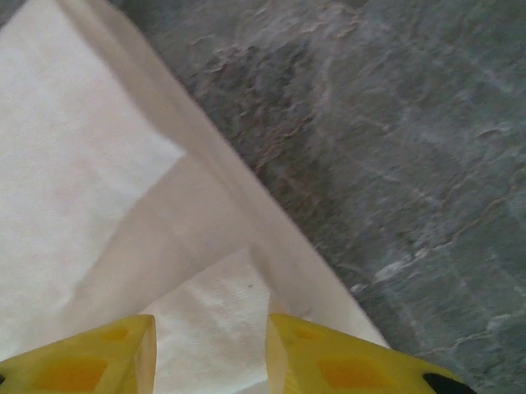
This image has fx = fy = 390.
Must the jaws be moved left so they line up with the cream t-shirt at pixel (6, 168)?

Yes

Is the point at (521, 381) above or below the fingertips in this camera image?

Below

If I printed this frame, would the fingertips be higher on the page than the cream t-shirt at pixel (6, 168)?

No

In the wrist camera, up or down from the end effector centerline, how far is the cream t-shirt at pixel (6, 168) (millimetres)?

up: 27

